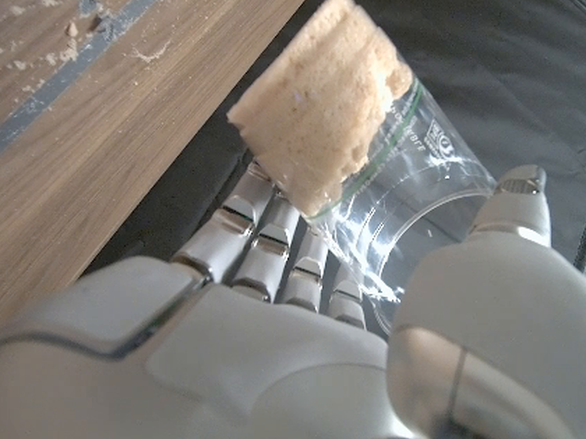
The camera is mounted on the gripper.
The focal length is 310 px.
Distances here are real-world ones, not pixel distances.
distance between point (x=119, y=215) and point (x=519, y=75): 91.2 centimetres
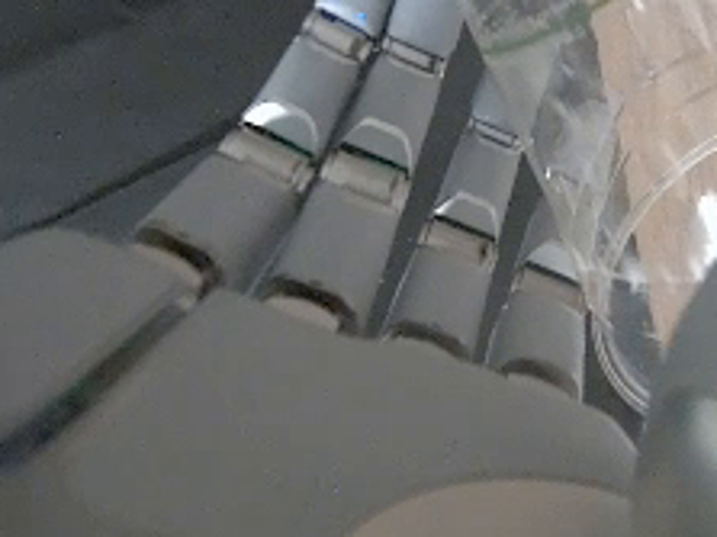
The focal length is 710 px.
distance between point (x=59, y=178) and point (x=239, y=506): 47.3 centimetres
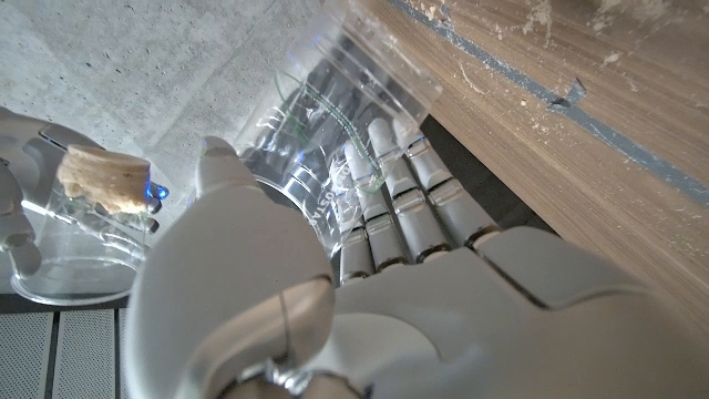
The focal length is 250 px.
distance between point (x=113, y=98) and point (x=589, y=26): 102.4 centimetres
